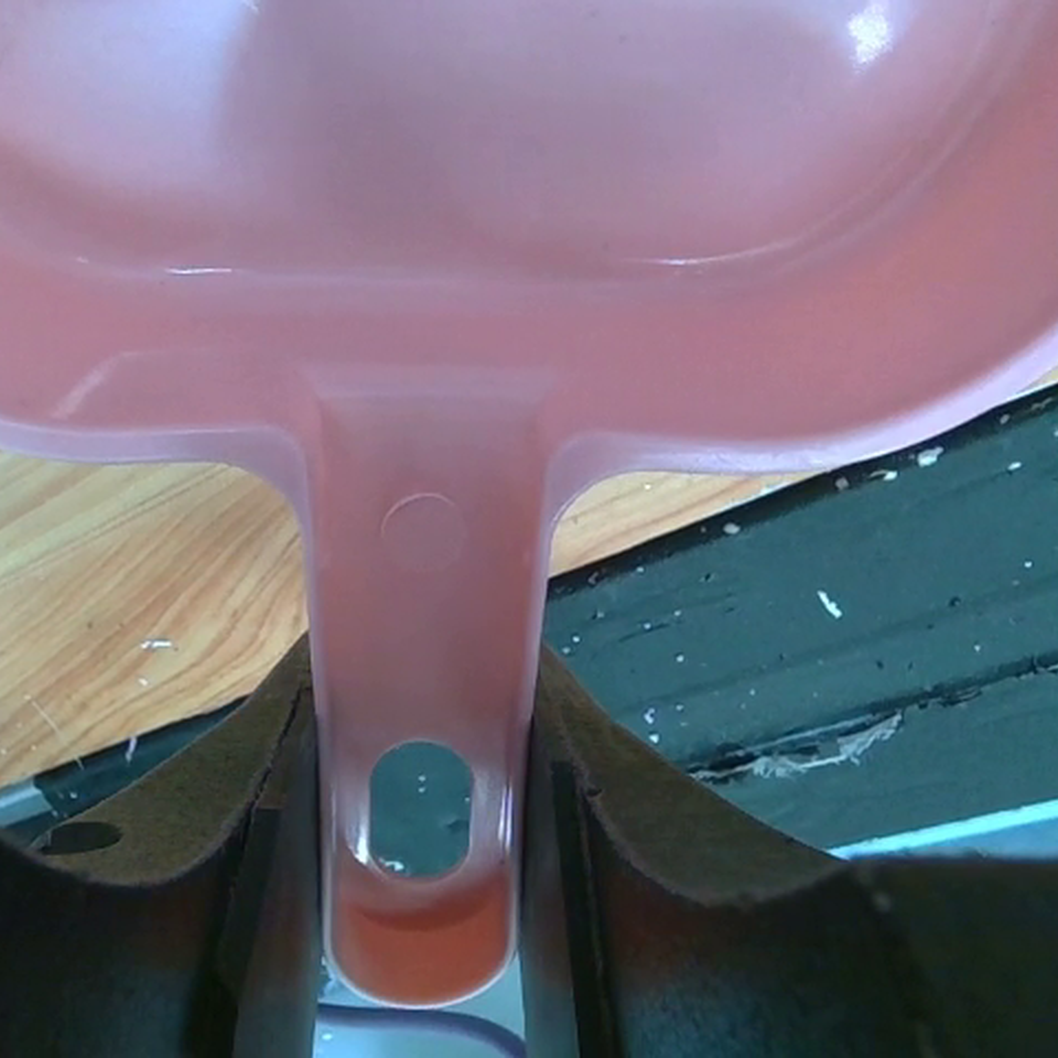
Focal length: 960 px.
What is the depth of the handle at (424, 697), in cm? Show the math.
Actual size ≈ 2.6 cm
Edge pixels: (316, 697), (532, 697)
Size in pixels = 532 − 316 = 216 px
Distance = focal length × actual size / size in pixels = 960 × 2.6 / 216 = 11.6 cm
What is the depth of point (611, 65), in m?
0.107
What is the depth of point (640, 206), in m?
0.116
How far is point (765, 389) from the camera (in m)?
0.107
